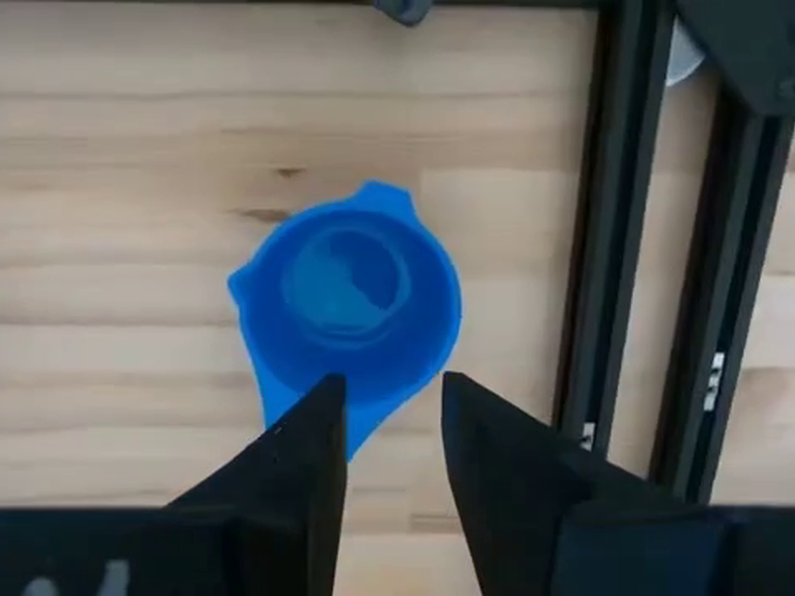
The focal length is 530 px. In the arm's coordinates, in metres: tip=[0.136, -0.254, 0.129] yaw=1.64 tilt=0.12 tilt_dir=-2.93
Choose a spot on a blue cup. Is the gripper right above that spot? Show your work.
Blue cup: pixel (343, 288)
Spot straight below the gripper: (374, 266)
Error right in the image: about -0.015 m
Error up in the image: about -0.011 m
Image right, in the arm's axes = (cos(yaw), sin(yaw)) = (cos(1.64), sin(1.64)) = (-0.069, 0.998)
Image up, in the arm's axes = (-sin(yaw), cos(yaw)) = (-0.998, -0.069)
Move = error right * image right + error up * image up = -0.015 * (-0.069, 0.998) + (-0.011) * (-0.998, -0.069) = (0.012, -0.014) m
Target = tip + move = (0.136, -0.254) + (0.012, -0.014) = (0.148, -0.268) m
Length of the move = sqrt(0.012^2 + (-0.014)^2) = 0.018 m
Lined up (within 0.02 m)? 0.018 < 0.02, so yes
